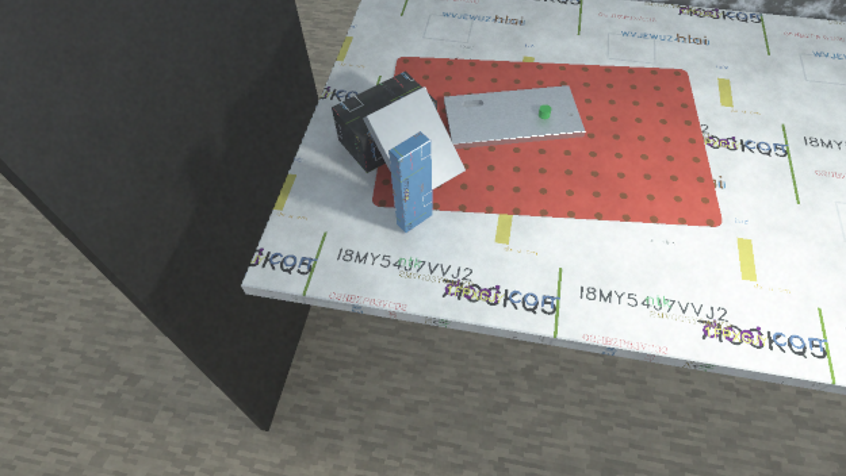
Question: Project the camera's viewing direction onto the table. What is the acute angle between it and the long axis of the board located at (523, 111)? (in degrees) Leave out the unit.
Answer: 86

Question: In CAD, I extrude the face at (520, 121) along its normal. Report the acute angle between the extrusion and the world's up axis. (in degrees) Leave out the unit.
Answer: 0

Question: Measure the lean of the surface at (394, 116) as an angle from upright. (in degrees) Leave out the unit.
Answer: 49

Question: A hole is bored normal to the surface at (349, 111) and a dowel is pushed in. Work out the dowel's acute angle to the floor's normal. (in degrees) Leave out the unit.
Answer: 0

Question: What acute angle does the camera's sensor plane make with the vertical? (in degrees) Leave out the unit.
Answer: 57

